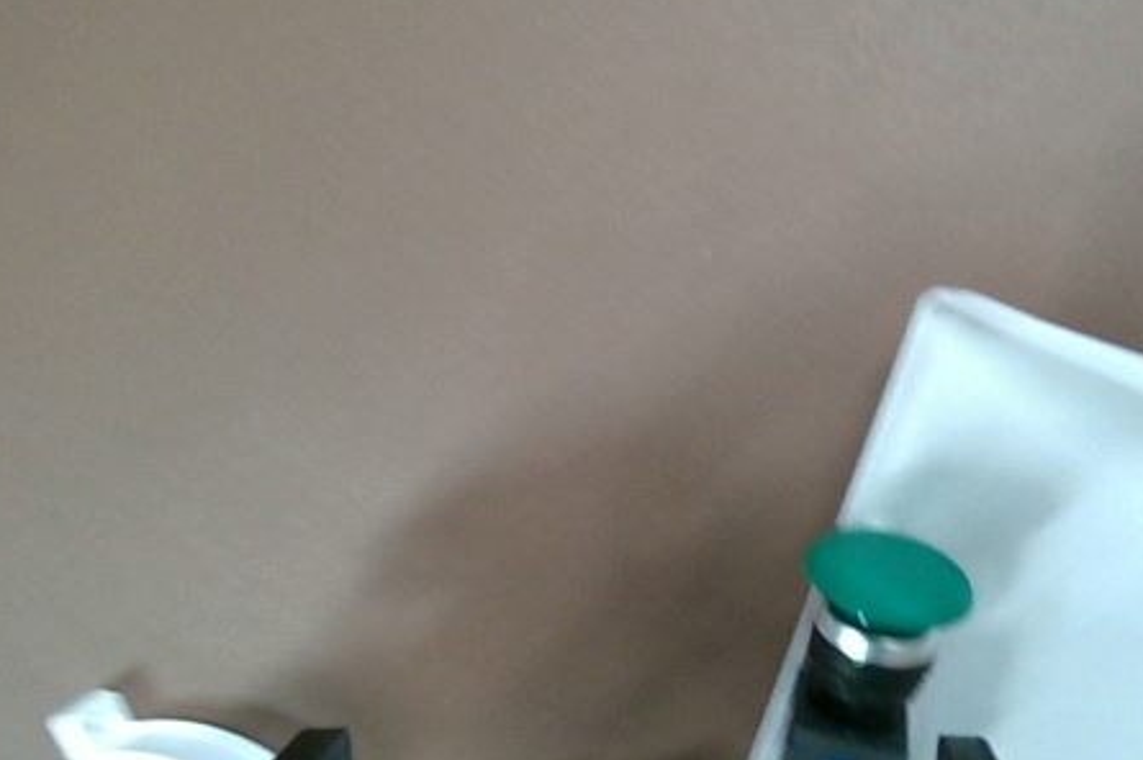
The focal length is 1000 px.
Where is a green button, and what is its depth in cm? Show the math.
Location: (884, 581)
Edge pixels: (810, 573), (973, 596)
Apparent size = √((973 - 810)² + (596 - 573)²) = 165 px
Real size ≈ 3.7 cm
Depth = focal length · real size / apparent size = 1000 · 3.7 / 165 = 22.4 cm
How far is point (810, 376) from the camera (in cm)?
32.2
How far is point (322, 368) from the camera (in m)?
0.357
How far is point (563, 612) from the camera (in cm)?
36.3
